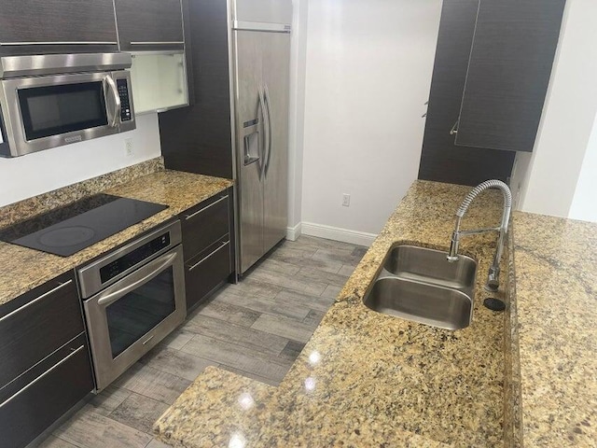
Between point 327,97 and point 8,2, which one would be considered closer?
point 8,2

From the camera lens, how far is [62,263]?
190 centimetres

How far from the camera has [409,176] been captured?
12.1 feet

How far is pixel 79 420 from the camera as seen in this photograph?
2186 millimetres

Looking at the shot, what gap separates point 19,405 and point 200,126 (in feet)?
6.40

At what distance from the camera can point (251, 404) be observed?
1.13 meters

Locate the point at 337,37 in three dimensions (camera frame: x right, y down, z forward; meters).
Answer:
(0.32, -1.52, 3.56)

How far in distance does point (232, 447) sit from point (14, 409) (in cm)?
134

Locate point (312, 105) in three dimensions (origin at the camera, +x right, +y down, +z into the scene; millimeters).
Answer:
(127, -1038, 3840)

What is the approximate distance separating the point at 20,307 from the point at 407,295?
5.23 feet

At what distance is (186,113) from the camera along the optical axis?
3.06 metres

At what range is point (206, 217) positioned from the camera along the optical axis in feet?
9.36

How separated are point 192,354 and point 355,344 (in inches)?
63.0

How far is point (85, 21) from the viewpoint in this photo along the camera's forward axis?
2076mm

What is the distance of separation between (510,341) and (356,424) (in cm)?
47

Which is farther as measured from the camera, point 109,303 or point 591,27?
point 109,303

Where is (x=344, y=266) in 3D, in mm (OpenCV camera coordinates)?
(401, 368, 3789)

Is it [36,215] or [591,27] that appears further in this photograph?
[36,215]

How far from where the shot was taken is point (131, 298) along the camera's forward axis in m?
2.31

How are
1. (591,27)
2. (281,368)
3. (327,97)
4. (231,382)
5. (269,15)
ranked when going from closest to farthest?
(231,382), (591,27), (281,368), (269,15), (327,97)

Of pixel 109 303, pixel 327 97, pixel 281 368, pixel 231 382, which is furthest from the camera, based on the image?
pixel 327 97

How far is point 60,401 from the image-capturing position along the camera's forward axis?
204 centimetres

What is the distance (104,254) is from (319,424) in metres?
1.45
